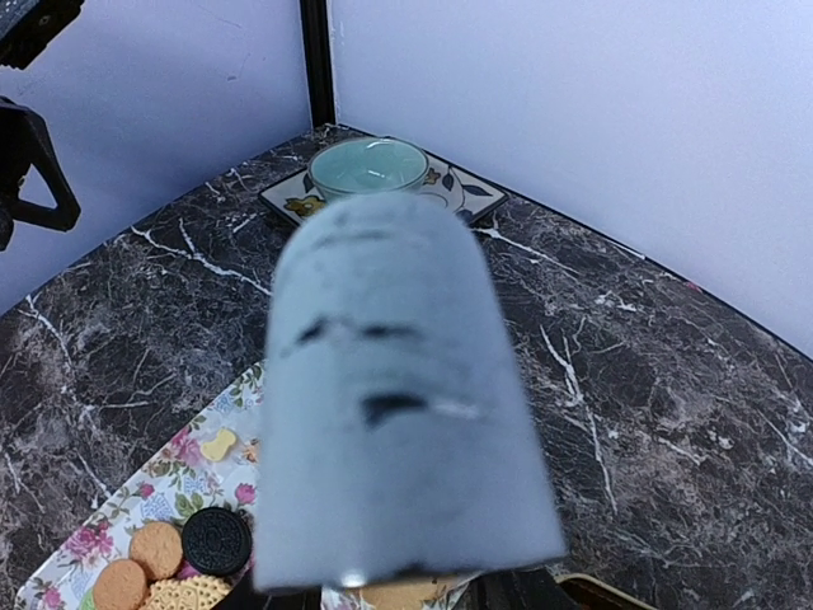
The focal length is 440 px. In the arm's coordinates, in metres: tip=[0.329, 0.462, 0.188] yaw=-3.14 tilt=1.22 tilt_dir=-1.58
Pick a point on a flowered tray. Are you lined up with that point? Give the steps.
Flowered tray: pixel (179, 482)
Going straight down, the gripper lands at: (396, 526)
Gap right in the image ≈ -0.149 m
Gap up in the image ≈ 0.067 m
Image right, in the arm's axes = (cos(yaw), sin(yaw)) = (cos(-3.14), sin(-3.14)) = (-1.000, -0.002)
Image up, in the arm's axes = (-sin(yaw), cos(yaw)) = (0.002, -1.000)
Move = gap right · image right + gap up · image up = -0.149 · (-1.000, -0.002) + 0.067 · (0.002, -1.000) = (0.149, -0.067) m
New position = tip + move = (0.329, 0.462) + (0.149, -0.067) = (0.478, 0.395) m
Distance to move = √(0.149² + (-0.067)²) = 0.163 m
Lined up (within 0.02 m)? 0.163 ≥ 0.02, so no
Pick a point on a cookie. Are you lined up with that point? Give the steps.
Cookie: pixel (120, 590)
Going straight down, the gripper lands at: (396, 526)
Gap right in the image ≈ -0.047 m
Gap up in the image ≈ -0.026 m
Image right, in the arm's axes = (cos(yaw), sin(yaw)) = (cos(-3.14), sin(-3.14)) = (-1.000, -0.002)
Image up, in the arm's axes = (-sin(yaw), cos(yaw)) = (0.002, -1.000)
Move = gap right · image right + gap up · image up = -0.047 · (-1.000, -0.002) + (-0.026) · (0.002, -1.000) = (0.047, 0.026) m
New position = tip + move = (0.329, 0.462) + (0.047, 0.026) = (0.376, 0.488) m
Distance to move = √(0.047² + 0.026²) = 0.054 m
Lined up (within 0.02 m)? 0.054 ≥ 0.02, so no
